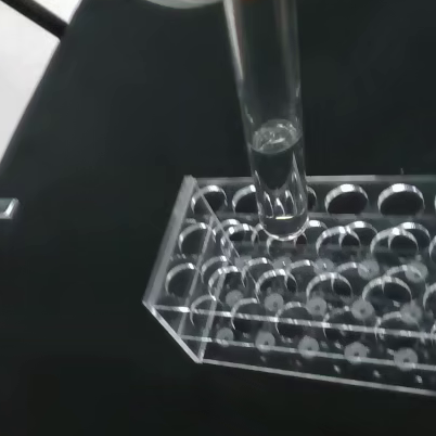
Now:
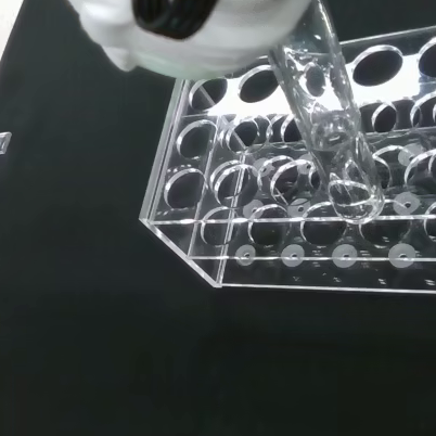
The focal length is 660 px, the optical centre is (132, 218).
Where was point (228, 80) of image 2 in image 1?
[224, 191]
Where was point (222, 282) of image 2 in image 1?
[203, 358]
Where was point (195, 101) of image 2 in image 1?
[197, 207]
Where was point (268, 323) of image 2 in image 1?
[240, 400]
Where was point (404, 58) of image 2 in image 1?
[368, 199]
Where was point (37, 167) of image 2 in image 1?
[41, 235]
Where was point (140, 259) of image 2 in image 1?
[131, 330]
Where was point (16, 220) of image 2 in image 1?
[18, 281]
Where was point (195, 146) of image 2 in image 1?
[194, 246]
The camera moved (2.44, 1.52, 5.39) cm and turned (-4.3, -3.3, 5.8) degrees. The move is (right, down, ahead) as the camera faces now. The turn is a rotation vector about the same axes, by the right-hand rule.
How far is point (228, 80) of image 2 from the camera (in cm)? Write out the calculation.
Match in image 1: (224, 191)
Lens distortion: small
Without the rotation = (224, 191) rotated by (4.3, 3.3, -5.8) degrees = (258, 129)
Disparity in y = 129 - 80 = 49 px
Pixels from centre = 129 - 218 = -89 px
Depth = (focal length · move down - pixels from centre · move ahead) / disparity = (660 · 1.52 - (-89) · 5.39) / 49 = (1003.2 - (-479.71)) / 49 = 1482.91 / 49 = 30.3 cm
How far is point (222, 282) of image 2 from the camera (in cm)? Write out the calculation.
Match in image 1: (203, 358)
Lens distortion: small
Without the rotation = (203, 358) rotated by (4.3, 3.3, -5.8) degrees = (252, 298)
Disparity in x = 252 - 222 = 30 px
Pixels from centre = 252 - 132 = 120 px
Depth = (focal length · move right - pixels from centre · move ahead) / disparity = (660 · 2.44 - 120 · 5.39) / 30 = (1610.4 - 646.8) / 30 = 963.6 / 30 = 32.1 cm
